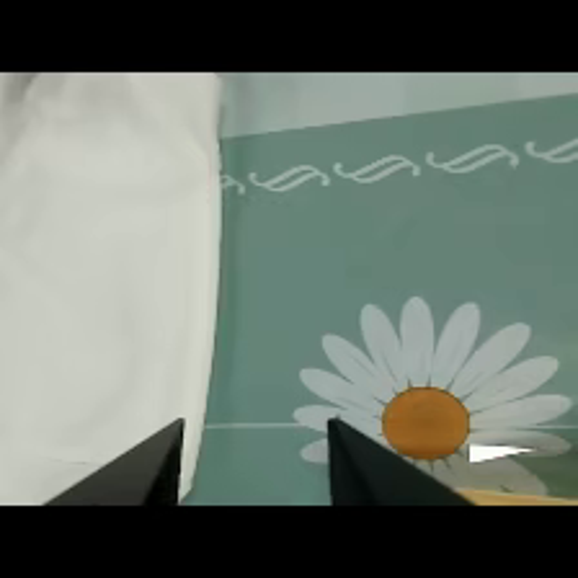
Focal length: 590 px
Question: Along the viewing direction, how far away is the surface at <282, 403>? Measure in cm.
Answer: Around 28.3 cm.

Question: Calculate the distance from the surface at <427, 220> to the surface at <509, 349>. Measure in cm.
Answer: Around 6.6 cm.

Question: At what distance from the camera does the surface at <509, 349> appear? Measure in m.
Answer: Around 0.249 m.

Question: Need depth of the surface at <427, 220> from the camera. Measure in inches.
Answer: Around 9.4 in.

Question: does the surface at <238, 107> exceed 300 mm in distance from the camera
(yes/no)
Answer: No.

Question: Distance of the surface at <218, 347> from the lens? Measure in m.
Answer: Around 0.280 m.

